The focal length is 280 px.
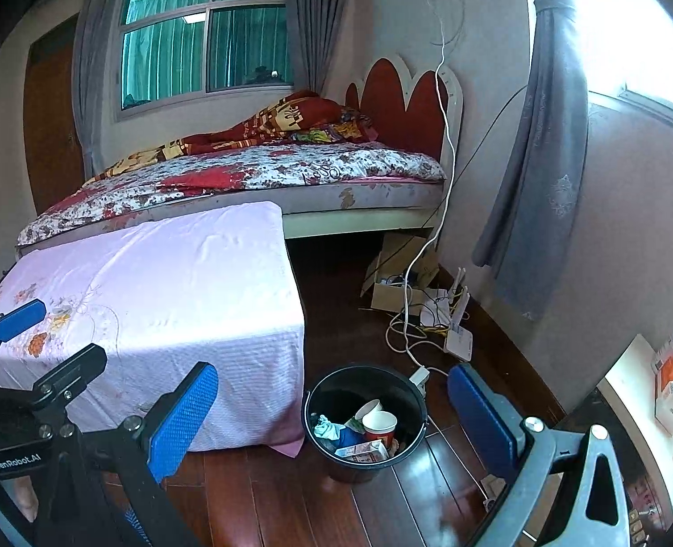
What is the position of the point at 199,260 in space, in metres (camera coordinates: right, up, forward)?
(-0.290, 0.029, 0.532)

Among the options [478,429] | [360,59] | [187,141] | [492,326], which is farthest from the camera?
[360,59]

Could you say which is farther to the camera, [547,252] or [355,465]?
[547,252]

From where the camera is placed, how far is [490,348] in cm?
90.4

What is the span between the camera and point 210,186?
2.641ft

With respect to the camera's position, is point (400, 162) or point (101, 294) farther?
point (400, 162)

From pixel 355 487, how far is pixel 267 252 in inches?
23.63

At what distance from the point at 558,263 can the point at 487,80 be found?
735 millimetres

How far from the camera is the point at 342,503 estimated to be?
487 millimetres

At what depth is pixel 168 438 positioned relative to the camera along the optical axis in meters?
0.063

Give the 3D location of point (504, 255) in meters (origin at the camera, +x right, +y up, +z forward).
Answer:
(0.492, 0.057, 0.698)

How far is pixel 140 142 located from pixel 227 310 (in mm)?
2281

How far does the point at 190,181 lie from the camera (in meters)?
0.797

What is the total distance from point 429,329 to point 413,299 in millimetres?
135

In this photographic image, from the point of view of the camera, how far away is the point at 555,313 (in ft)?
2.147

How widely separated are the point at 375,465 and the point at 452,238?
1.001m

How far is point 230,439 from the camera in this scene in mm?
527

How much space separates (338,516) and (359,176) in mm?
1056

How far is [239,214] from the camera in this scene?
73.9 cm

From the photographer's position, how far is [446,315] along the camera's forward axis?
1.005m

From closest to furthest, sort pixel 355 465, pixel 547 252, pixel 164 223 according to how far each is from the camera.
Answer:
pixel 355 465
pixel 547 252
pixel 164 223

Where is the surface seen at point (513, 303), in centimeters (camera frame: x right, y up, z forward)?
(48.6, -7.7, 63.6)

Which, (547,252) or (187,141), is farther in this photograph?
(187,141)
